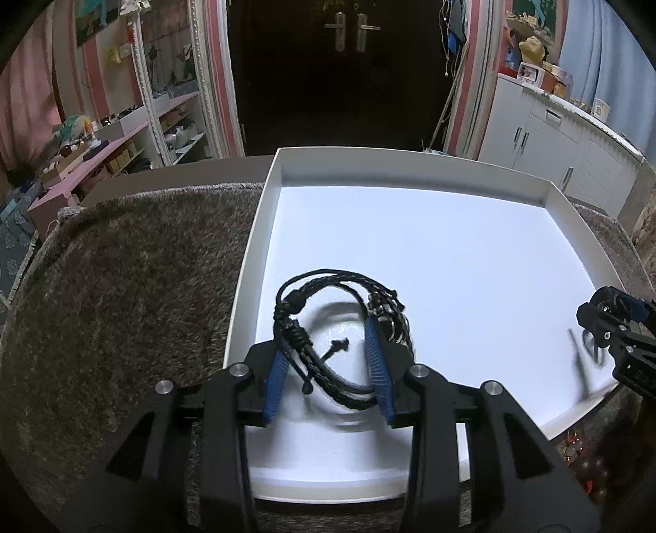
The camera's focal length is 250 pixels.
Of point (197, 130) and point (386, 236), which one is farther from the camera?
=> That would be point (197, 130).
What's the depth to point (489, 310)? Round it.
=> Around 0.14m.
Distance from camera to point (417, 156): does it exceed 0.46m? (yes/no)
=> No
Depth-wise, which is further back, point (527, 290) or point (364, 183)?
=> That's point (364, 183).
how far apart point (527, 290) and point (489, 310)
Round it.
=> About 0.05m, straight-line.
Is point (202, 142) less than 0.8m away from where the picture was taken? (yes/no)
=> No
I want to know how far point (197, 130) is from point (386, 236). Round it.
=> Close to 2.20m.
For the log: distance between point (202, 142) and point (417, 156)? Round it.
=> About 2.12m.
